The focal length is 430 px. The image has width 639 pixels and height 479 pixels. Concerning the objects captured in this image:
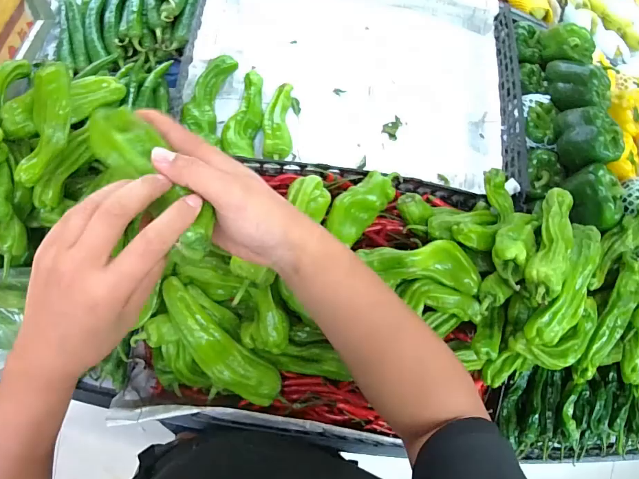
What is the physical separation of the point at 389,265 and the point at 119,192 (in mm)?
288

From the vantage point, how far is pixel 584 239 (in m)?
0.457

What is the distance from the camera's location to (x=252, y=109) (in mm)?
599

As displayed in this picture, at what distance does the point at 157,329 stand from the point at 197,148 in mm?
247

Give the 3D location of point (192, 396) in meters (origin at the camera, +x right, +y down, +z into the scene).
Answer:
(-0.172, 0.219, 0.541)

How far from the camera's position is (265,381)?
46.3cm

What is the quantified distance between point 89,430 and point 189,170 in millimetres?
1342

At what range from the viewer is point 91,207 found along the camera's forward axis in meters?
0.225

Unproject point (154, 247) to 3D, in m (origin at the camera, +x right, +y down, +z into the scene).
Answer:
(-0.094, 0.004, 0.230)

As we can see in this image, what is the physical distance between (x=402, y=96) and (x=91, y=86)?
47.1 centimetres

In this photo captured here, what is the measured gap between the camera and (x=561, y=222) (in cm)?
43.2

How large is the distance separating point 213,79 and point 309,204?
0.302 meters

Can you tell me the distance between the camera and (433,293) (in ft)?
1.513

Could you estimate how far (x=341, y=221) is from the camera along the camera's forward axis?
1.527 ft

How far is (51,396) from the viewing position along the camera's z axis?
8.82 inches

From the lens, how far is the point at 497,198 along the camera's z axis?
49.7 cm

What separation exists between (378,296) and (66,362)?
224mm

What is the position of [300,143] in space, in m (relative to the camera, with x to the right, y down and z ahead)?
(-0.025, -0.146, 0.638)
